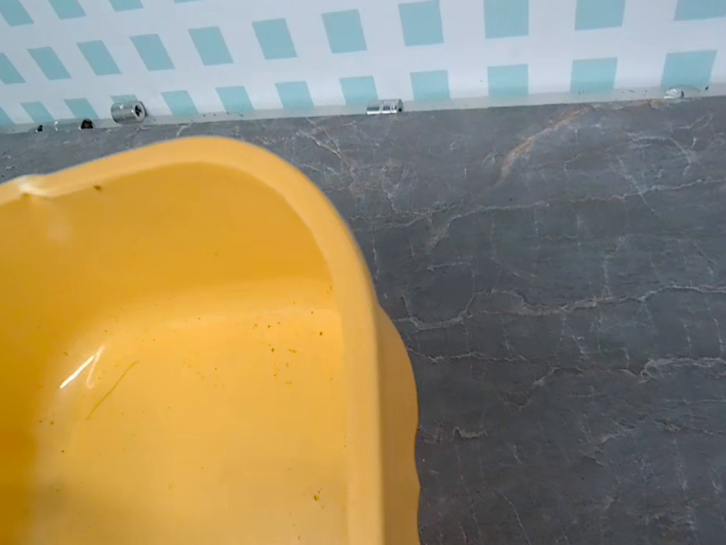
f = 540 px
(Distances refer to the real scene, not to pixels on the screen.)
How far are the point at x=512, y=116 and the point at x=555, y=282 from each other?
0.136 metres
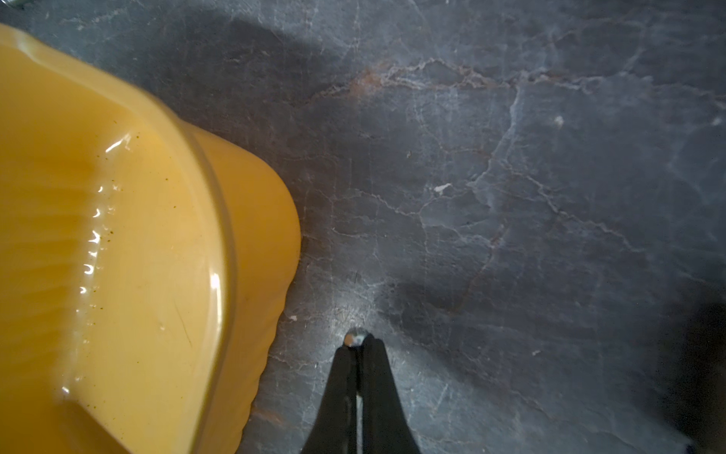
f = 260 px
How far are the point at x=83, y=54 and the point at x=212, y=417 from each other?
0.222 metres
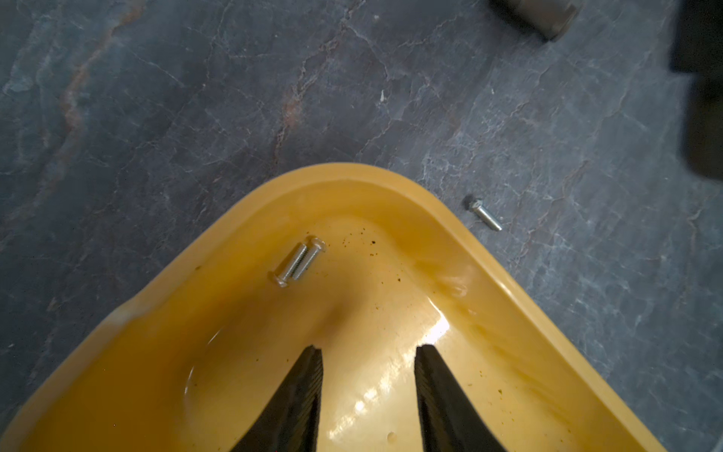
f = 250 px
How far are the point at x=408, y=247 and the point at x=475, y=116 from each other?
0.094 metres
